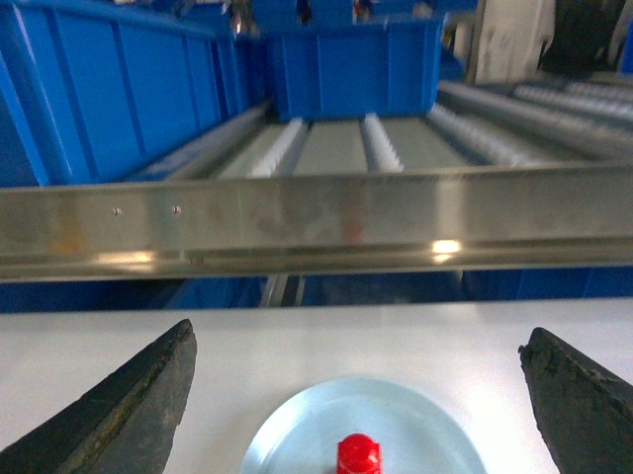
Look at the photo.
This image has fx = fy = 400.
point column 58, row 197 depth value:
359 mm
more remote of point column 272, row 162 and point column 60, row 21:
Point column 272, row 162
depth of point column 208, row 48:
700 mm
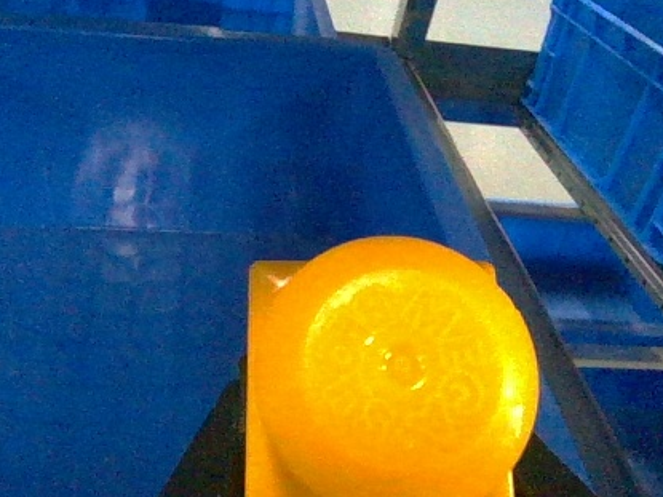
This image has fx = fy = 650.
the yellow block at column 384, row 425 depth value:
62 mm
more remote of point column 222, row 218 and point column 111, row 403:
Point column 222, row 218
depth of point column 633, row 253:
686 mm
